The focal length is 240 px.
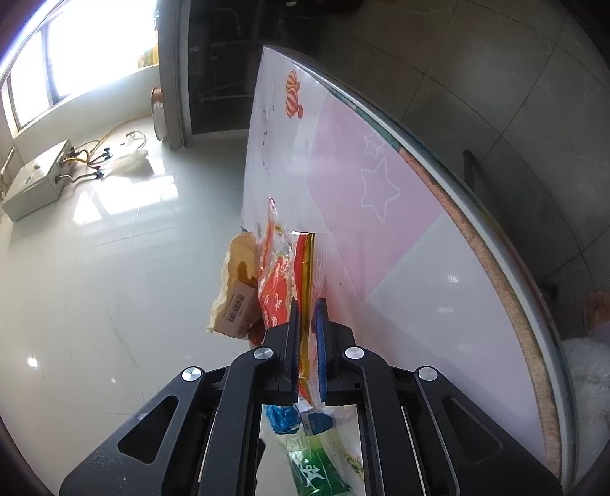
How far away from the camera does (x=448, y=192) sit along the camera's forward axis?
2.36 inches

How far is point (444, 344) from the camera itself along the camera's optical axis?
0.07m

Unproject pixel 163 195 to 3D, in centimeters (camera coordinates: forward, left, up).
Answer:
(78.7, 58.7, 22.5)

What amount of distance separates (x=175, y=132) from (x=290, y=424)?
3.755ft

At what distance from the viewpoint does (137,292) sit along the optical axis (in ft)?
1.91

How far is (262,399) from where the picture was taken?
67 millimetres

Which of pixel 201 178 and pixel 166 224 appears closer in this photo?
pixel 166 224

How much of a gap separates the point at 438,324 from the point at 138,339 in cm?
74.6

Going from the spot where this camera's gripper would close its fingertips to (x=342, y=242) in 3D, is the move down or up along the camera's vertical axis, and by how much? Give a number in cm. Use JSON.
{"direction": "up", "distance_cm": 4.2}

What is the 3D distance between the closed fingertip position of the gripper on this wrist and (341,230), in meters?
0.06

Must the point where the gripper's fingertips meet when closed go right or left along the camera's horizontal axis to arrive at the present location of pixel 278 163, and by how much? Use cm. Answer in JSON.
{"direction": "left", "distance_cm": 3.9}

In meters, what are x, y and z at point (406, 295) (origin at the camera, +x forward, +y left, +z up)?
(0.095, -0.041, -0.019)

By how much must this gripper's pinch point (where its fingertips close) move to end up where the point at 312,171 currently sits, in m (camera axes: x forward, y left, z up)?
(0.042, 0.000, 0.097)

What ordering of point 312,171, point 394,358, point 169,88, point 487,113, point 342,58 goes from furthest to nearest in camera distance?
point 342,58, point 169,88, point 487,113, point 312,171, point 394,358

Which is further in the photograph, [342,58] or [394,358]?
[342,58]

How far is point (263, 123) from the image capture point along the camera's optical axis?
309mm

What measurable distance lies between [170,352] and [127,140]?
1.05 meters

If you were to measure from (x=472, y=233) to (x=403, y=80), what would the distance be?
74.8 centimetres

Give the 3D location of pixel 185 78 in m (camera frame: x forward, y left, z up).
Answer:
(0.670, 0.517, 0.716)

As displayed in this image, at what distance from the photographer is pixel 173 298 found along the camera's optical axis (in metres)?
0.61

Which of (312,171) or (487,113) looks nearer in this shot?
(312,171)

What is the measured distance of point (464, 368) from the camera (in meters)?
0.07

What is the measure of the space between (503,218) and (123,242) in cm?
113.4

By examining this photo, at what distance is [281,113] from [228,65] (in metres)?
1.23

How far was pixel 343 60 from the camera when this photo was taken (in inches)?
30.10

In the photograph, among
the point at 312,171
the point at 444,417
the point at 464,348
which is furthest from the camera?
the point at 312,171

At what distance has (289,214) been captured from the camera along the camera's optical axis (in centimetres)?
24.2
